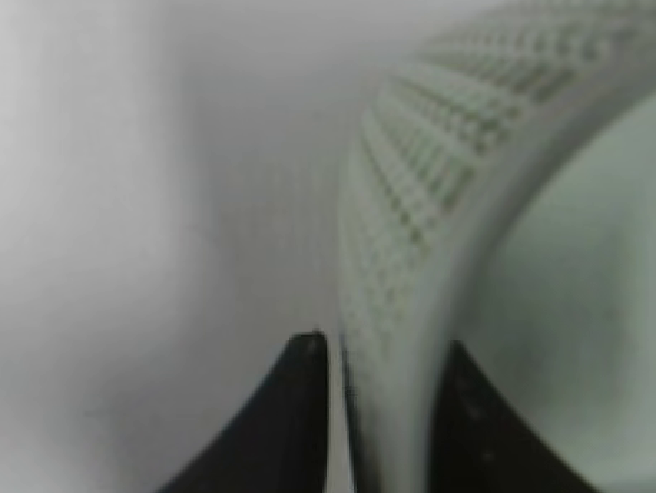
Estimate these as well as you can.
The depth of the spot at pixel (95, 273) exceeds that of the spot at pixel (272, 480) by 5 cm.
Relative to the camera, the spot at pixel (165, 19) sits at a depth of 11 cm.
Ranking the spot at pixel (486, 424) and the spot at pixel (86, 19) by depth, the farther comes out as the spot at pixel (86, 19).
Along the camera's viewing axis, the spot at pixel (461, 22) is 12 cm out.
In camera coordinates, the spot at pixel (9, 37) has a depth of 11 cm.
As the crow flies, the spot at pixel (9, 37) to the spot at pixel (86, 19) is 1 cm.
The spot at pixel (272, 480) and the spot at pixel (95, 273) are 6 cm apart.
